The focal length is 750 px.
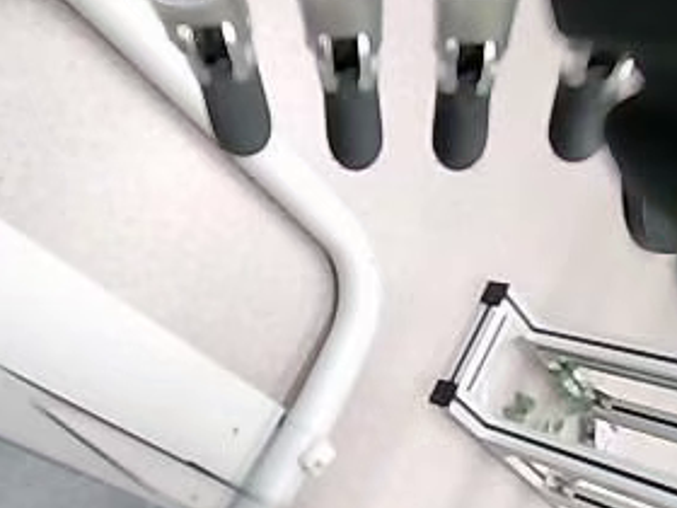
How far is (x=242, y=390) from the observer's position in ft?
2.866

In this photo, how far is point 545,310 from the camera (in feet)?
4.493

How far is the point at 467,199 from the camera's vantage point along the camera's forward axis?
1.219m

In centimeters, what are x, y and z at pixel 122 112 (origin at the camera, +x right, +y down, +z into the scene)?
(-21.0, -13.4, 79.2)

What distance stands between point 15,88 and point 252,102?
23.71 inches

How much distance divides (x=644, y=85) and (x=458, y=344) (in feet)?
3.782

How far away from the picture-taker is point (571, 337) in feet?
4.142

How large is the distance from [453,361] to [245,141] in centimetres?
102.6

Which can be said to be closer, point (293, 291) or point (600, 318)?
point (293, 291)

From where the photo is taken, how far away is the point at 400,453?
3.600 feet

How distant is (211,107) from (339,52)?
3.4 cm

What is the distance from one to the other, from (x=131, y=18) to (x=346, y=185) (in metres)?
0.367

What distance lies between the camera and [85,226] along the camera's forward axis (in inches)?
30.02

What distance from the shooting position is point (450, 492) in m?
1.176

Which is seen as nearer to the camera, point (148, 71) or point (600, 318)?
point (148, 71)

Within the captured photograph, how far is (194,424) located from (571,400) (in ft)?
2.733

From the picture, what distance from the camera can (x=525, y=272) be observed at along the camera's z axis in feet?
4.353

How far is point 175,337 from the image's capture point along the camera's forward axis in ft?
2.691

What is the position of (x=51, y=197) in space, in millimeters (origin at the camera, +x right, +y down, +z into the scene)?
(-263, -48, 742)

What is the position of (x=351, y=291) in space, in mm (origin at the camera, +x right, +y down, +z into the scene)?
(15, 48, 971)
